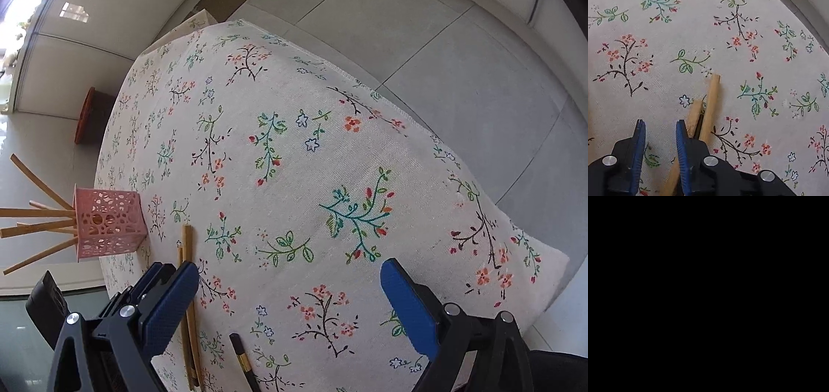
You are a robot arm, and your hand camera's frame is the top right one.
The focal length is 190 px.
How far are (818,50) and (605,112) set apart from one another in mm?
246

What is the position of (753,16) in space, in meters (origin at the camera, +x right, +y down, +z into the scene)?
(0.054, -0.088, 0.190)

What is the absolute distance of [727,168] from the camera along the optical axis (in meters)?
0.08

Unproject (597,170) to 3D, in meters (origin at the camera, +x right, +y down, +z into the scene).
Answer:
(-0.044, 0.032, 0.063)

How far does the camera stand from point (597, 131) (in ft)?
0.39

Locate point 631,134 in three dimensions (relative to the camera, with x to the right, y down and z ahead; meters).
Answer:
(-0.055, 0.028, 0.126)

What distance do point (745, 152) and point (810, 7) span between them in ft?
2.23

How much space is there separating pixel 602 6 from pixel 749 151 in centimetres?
19.3

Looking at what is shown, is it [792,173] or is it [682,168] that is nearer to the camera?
[682,168]

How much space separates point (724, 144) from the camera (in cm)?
14.2

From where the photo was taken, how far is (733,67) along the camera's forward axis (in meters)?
0.16

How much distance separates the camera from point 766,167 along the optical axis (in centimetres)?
14.7

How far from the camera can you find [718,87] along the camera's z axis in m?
0.15

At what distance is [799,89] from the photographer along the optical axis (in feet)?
0.58

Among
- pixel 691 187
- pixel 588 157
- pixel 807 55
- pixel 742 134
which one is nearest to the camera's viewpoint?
pixel 691 187

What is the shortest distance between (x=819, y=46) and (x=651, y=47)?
0.689 feet

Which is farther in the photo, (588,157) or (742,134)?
(742,134)

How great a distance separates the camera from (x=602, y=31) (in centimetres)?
14.0

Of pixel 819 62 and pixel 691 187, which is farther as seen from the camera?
pixel 819 62

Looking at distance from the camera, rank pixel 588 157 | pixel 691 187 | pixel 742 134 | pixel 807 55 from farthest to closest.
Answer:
pixel 807 55, pixel 742 134, pixel 588 157, pixel 691 187

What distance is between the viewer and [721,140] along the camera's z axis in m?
0.14

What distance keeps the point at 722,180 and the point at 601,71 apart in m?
0.12

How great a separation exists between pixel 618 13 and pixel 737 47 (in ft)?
0.39
